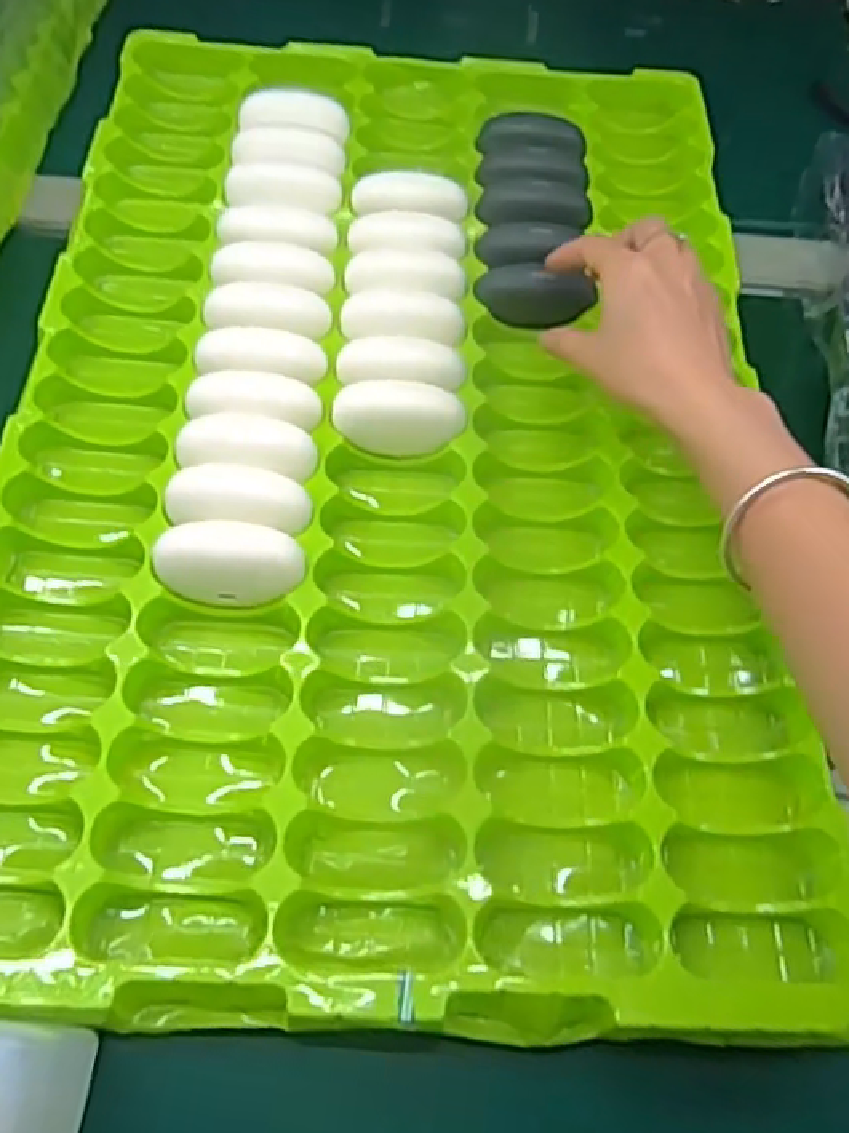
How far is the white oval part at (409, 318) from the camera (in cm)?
49.1
